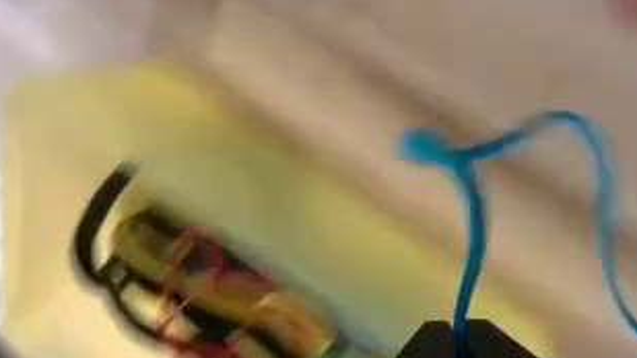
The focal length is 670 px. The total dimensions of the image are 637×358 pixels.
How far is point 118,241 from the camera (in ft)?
1.192

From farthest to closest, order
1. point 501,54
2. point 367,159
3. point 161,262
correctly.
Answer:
point 161,262 > point 367,159 > point 501,54

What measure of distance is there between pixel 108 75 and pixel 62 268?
0.447 ft

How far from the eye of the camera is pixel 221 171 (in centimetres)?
27.9

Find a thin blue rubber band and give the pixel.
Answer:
(553, 221)

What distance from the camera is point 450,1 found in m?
0.234

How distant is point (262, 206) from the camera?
0.929ft

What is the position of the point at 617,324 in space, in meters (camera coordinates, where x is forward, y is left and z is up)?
(0.243, -0.116, -0.056)

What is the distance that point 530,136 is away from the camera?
236mm

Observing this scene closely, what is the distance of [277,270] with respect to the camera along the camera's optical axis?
0.989 feet

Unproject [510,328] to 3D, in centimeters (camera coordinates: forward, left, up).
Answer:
(27.3, -8.2, -6.3)

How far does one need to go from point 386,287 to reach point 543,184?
0.079m

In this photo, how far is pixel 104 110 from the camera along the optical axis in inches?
10.96

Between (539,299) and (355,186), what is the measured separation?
3.58 inches

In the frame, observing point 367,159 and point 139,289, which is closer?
point 367,159

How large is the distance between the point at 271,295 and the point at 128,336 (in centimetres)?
12.5

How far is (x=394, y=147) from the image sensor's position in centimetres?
27.1

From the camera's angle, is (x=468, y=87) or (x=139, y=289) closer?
(x=468, y=87)
